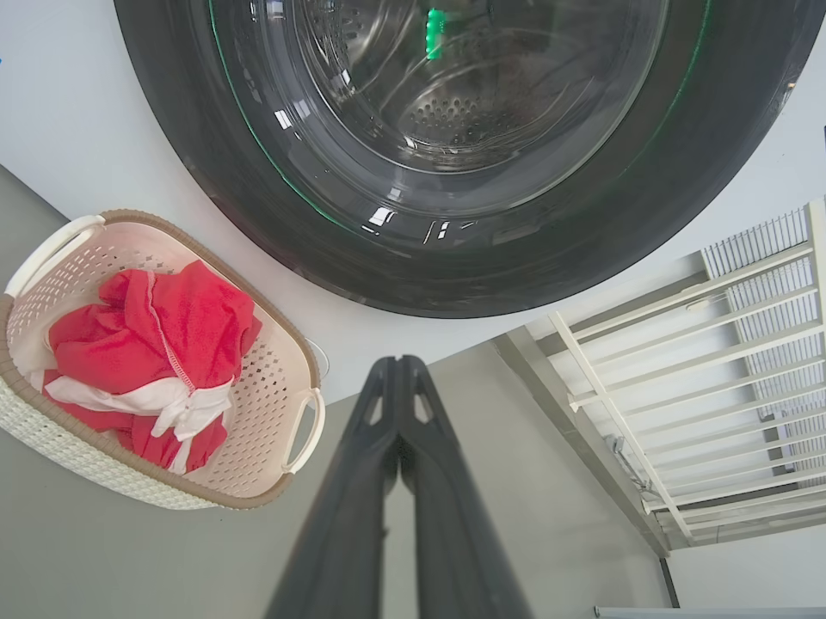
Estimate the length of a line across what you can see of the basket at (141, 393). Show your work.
True span ~ 24.4 cm
Edges: (86, 477), (227, 266)
Apparent span = sqrt((227 - 86)**2 + (477 - 266)**2) = 254 px
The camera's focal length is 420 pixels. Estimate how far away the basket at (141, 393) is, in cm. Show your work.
Depth = focal length * true span / apparent span = 420 * 24.4 / 254 = 40.3 cm
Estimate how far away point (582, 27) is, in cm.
31.5
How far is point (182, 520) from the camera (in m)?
0.452
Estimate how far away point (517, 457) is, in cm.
131.6
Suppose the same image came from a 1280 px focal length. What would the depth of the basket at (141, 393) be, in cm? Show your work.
Depth = focal length * true span / apparent span = 1280 * 24.4 / 254 = 123.0 cm
